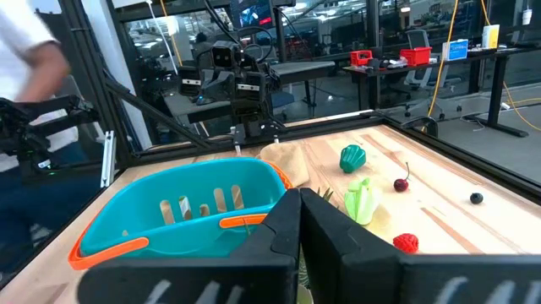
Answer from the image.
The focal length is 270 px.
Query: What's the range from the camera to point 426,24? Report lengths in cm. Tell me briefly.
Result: From the viewpoint of this photo, point 426,24 is 339.8 cm away.
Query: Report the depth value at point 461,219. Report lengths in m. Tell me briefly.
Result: Point 461,219 has a depth from the camera of 0.356 m.
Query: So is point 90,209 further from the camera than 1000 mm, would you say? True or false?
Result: False
